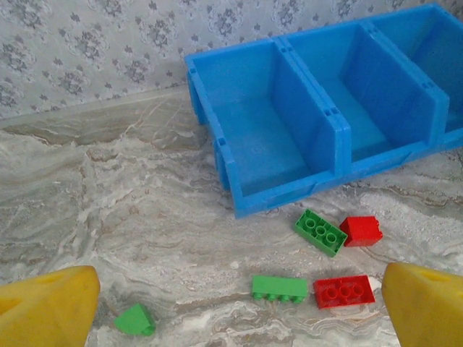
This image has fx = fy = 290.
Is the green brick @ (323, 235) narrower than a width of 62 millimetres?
Yep.
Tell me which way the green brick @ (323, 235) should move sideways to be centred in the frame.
left
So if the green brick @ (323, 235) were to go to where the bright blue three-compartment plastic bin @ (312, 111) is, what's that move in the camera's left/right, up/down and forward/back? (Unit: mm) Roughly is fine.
left: 10 / up: 168 / forward: 18
